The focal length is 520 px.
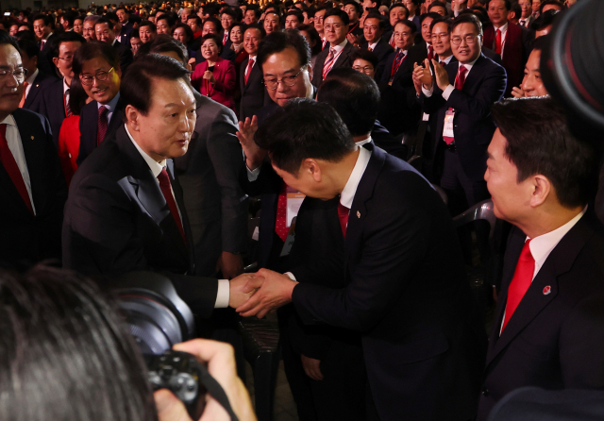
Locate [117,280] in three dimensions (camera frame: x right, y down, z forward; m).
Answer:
(-0.25, 0.09, 0.70)

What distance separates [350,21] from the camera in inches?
291

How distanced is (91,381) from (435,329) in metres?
1.22

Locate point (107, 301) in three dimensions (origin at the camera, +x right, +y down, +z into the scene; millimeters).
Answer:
(-198, 92, 529)

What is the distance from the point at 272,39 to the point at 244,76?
2858mm

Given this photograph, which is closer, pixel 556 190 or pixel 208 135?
pixel 556 190

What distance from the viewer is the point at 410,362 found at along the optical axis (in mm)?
1534

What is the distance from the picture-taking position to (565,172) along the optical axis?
1187 millimetres

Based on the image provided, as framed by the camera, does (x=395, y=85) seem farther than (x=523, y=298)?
Yes

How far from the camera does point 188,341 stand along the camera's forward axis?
67 cm

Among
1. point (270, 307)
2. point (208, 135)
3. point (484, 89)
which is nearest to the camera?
point (270, 307)

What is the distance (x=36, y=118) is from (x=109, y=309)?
238cm

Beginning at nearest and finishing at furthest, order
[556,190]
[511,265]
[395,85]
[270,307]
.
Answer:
[556,190]
[511,265]
[270,307]
[395,85]

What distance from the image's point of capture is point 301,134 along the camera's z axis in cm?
154

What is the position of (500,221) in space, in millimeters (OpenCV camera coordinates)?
(931, 51, 2441)

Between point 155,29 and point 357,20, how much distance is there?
284cm

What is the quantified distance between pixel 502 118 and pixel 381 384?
0.85m

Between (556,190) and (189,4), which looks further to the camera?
(189,4)

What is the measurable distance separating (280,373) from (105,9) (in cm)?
1373

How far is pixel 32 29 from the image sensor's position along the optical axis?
8.62m

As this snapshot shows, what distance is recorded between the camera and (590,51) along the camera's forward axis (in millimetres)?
626

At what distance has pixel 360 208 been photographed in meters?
1.51

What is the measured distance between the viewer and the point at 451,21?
4379 millimetres
